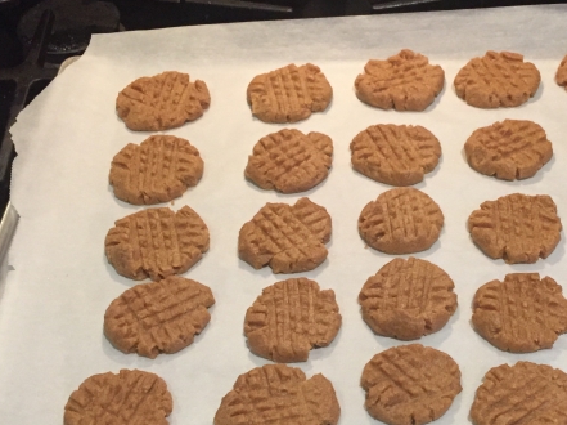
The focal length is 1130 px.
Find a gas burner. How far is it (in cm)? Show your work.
Location: (70, 23)
Endpoints: (18, 32), (118, 13)
Size in pixels = sqrt((118 - 18)^2 + (32 - 13)^2) = 102 px
Real size ≈ 8.1 cm
Depth = focal length * real size / size in pixels = 1130 * 8.1 / 102 = 89.7 cm
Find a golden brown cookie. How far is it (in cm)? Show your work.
Location: (278, 411)
Endpoints: (216, 414), (338, 408)
Size in pixels = sqrt((338 - 216)^2 + (414 - 408)^2) = 122 px
Real size ≈ 7.5 cm
Depth = focal length * real size / size in pixels = 1130 * 7.5 / 122 = 69.5 cm
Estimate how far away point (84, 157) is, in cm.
83.0
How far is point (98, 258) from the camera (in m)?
0.780
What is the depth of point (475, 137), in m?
0.822
